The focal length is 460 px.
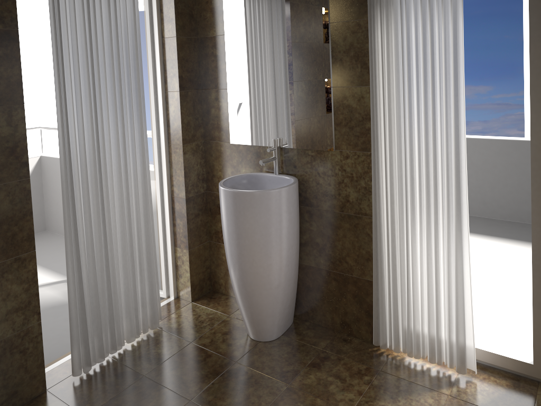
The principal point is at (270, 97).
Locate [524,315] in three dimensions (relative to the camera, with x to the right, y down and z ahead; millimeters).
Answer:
(1552, 1329, 2786)

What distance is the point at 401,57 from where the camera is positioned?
232cm

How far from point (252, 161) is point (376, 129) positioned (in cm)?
91

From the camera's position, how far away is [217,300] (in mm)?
3099

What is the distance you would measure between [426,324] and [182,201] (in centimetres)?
164

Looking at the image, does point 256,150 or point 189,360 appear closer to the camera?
point 189,360

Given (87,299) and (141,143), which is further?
(141,143)

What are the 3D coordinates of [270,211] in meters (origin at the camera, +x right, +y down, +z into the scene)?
(0.00, 0.61, 2.44)

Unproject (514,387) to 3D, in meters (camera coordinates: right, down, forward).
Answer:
(1.15, 1.36, 2.14)

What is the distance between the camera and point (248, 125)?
115 inches

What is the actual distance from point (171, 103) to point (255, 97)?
59 centimetres

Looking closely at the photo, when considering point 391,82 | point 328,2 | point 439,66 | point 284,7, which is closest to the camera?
point 439,66

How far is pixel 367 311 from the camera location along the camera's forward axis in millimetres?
2545

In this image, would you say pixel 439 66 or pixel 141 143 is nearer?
pixel 439 66

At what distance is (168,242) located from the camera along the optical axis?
3.13 metres

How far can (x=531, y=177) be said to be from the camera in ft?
6.94

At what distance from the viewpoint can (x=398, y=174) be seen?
233 cm

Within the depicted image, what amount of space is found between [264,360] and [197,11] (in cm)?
216

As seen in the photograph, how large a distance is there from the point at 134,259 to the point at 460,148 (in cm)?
191

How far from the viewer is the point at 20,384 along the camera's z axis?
217 cm

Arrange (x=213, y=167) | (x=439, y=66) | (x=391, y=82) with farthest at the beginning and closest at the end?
(x=213, y=167) → (x=391, y=82) → (x=439, y=66)

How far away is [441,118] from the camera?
7.25 feet

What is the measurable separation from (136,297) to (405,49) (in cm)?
205
